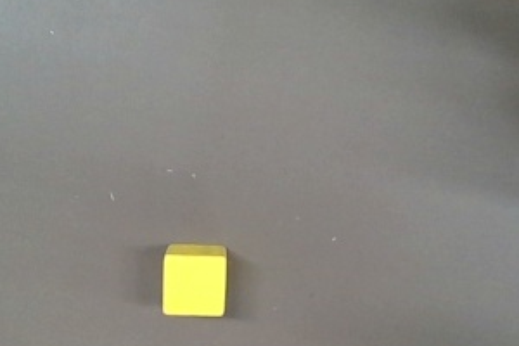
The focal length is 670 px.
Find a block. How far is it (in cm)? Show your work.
Location: (192, 281)
Endpoints: (161, 281), (229, 281)
Size in pixels = 229 − 161 = 68 px
Physical size ≈ 5.3 cm
Distance from the camera = focal length × physical size / size in pixels = 670 × 5.3 / 68 = 52.2 cm
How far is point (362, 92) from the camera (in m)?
0.552
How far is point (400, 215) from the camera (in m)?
0.569
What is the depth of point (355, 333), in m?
0.589
